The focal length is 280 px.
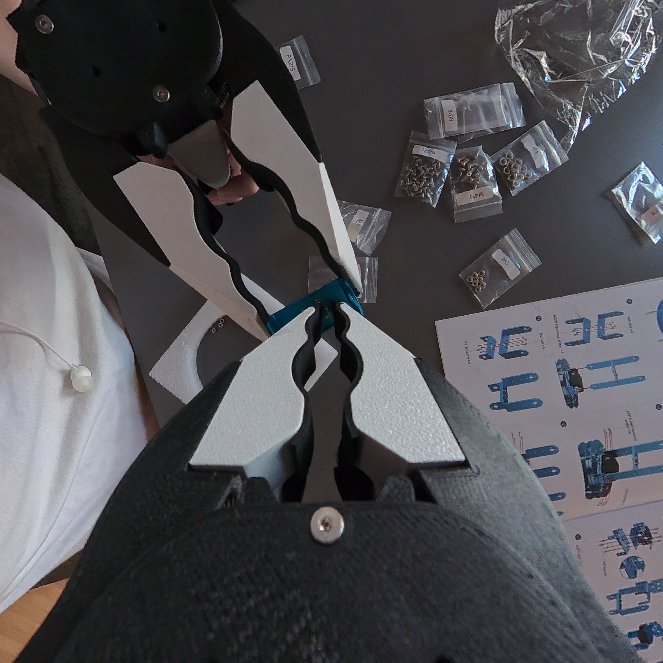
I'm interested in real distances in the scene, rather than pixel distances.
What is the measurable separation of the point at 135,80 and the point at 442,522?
0.568 ft

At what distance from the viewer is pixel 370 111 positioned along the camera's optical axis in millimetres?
245

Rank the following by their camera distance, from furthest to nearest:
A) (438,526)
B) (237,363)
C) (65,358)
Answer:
(65,358) → (237,363) → (438,526)

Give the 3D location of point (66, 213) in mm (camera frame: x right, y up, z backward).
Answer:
(-1247, 554, -1307)

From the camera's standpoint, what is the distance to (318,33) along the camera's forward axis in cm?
24.1

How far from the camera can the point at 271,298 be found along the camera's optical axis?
9.61 inches

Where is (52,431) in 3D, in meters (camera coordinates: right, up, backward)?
(-0.199, -0.072, -0.199)

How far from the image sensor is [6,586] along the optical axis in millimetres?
176

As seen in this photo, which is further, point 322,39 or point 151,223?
point 322,39

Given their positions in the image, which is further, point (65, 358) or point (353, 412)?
point (65, 358)

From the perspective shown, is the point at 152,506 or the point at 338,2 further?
the point at 338,2

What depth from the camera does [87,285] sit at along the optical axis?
23.3 centimetres

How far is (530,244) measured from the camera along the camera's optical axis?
0.828ft

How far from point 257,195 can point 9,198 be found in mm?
172

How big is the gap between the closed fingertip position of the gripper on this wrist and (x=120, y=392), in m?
0.21

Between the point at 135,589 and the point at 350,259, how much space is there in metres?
0.13

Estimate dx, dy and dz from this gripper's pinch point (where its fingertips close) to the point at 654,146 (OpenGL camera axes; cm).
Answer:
(29.2, 15.4, -9.7)

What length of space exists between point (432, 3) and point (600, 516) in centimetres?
48.6

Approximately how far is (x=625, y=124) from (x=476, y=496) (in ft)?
1.23

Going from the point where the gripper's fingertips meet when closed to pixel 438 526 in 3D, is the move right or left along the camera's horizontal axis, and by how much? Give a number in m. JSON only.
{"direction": "right", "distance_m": 0.021}

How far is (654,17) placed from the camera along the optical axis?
0.24m

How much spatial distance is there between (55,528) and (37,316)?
0.528 feet

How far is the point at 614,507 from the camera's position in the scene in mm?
257

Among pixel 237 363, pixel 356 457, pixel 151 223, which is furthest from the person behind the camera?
pixel 151 223

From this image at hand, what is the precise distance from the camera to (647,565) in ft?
0.86

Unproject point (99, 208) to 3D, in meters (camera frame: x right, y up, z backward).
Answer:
(-0.097, 0.052, -0.117)

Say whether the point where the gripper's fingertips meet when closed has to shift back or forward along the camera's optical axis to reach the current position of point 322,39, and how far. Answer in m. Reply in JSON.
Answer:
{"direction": "forward", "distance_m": 0.088}
